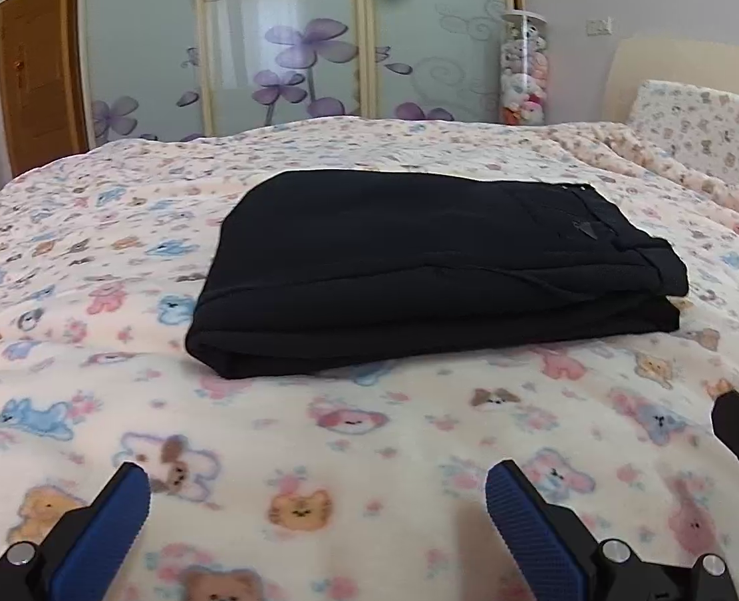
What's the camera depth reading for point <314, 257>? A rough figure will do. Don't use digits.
Twenty-three centimetres
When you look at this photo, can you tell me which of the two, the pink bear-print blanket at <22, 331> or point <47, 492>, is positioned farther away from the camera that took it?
The pink bear-print blanket at <22, 331>
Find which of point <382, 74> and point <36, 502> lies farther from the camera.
Point <382, 74>
